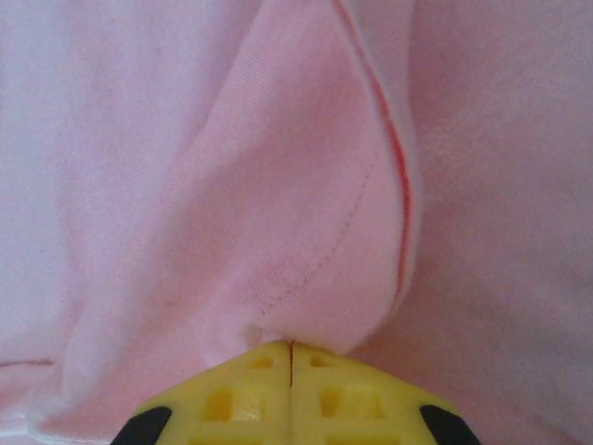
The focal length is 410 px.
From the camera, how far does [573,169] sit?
7.2cm

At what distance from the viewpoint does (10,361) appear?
0.532 ft

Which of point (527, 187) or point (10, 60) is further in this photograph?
point (10, 60)

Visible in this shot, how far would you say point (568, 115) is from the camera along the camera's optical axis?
0.229ft

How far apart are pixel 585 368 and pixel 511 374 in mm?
13

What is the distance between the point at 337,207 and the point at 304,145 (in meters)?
0.015

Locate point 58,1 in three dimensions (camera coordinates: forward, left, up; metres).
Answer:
(0.102, 0.062, 0.058)

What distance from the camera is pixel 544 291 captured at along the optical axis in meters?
0.080

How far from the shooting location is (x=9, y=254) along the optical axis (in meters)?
0.144

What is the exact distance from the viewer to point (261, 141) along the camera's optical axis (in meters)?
0.089

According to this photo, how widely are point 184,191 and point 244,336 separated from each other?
0.039 metres

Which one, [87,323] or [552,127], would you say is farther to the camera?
[87,323]

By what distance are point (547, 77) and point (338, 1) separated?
39mm

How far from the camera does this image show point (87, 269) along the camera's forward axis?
0.422 feet

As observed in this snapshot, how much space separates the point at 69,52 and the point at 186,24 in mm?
39

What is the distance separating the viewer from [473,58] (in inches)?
2.84

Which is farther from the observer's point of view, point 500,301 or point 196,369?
point 196,369

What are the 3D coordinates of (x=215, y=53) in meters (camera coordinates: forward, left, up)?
(0.091, 0.018, 0.039)

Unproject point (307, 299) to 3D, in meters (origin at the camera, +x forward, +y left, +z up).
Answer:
(0.093, -0.003, -0.017)

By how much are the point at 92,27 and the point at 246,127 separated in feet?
0.172

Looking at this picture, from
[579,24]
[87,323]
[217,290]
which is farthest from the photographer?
[87,323]

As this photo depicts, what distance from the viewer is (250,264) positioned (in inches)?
3.92

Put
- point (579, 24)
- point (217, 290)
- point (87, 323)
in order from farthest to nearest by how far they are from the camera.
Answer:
point (87, 323)
point (217, 290)
point (579, 24)
